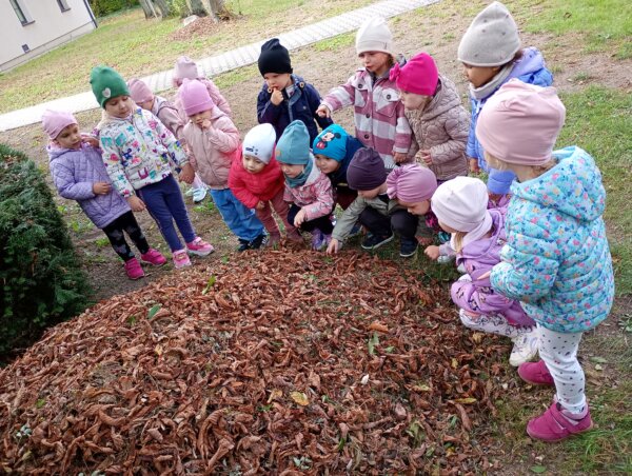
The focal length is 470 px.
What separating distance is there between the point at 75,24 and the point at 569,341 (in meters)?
31.5

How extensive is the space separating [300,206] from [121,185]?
1.75 m

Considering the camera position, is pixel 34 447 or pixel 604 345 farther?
pixel 604 345

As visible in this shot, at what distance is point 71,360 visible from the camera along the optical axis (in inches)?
121

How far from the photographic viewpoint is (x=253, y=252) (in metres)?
4.84

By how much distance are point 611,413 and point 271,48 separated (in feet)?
12.6

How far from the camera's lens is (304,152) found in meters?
4.08

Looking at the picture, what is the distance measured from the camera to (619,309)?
3.41m

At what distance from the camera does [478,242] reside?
315 centimetres

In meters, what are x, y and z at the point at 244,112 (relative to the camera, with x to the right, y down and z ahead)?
(-1.34, -2.37, 8.89)

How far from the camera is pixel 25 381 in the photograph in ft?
9.92

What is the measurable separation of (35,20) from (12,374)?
87.6 feet

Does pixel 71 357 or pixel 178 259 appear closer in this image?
pixel 71 357

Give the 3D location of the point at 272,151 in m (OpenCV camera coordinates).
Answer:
(-0.40, -0.79, 4.30)

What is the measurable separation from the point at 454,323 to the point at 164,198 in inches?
126

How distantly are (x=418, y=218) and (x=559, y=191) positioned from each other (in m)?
2.18

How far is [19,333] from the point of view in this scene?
4008mm

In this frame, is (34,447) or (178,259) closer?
(34,447)

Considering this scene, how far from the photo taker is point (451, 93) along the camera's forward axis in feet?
12.5

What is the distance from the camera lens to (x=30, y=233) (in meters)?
3.84

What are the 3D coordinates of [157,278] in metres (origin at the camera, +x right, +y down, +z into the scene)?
(-1.75, 0.45, 5.22)

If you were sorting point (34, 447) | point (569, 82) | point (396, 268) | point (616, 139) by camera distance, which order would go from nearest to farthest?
point (34, 447), point (396, 268), point (616, 139), point (569, 82)

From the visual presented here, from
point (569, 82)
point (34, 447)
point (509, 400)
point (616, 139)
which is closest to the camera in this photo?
point (34, 447)
